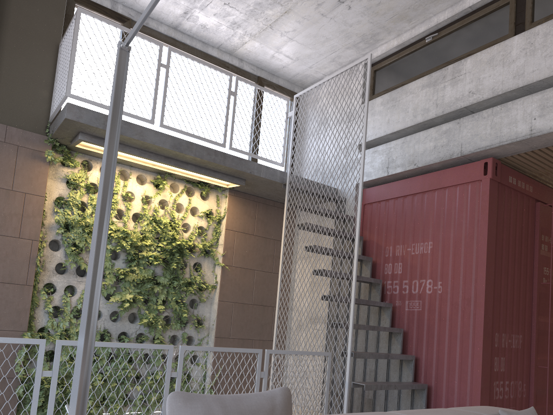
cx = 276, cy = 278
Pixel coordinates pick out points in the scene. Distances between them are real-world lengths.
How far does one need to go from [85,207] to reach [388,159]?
383 cm

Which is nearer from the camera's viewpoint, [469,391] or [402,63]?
[469,391]

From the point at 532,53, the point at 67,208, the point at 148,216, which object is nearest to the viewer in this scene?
the point at 532,53

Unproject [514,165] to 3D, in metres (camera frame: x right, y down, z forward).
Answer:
(2.68, -1.28, 5.33)

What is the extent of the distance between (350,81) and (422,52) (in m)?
1.19

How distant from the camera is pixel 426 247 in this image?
556 cm

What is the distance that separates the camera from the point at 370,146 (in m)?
6.59

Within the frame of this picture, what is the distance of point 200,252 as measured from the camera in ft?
21.6

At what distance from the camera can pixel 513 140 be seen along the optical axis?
4723mm

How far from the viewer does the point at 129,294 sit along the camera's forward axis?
5.87 metres

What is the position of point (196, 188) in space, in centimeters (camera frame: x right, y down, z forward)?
(-111, -125, 657)

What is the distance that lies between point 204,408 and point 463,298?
410 centimetres

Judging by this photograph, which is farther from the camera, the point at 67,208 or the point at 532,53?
the point at 67,208

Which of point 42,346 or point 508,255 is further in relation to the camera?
point 508,255

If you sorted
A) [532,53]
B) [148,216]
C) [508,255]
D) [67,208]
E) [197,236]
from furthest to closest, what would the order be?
1. [197,236]
2. [148,216]
3. [67,208]
4. [508,255]
5. [532,53]

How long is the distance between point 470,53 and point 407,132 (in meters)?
1.09

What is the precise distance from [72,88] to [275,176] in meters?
2.65

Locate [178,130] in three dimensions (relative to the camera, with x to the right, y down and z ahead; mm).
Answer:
(-1107, -1676, 5350)

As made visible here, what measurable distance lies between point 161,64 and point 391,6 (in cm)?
281

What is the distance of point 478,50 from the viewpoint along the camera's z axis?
5267 mm

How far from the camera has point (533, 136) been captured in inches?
180

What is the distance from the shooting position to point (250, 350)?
14.4ft

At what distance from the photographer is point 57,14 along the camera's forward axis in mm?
5462
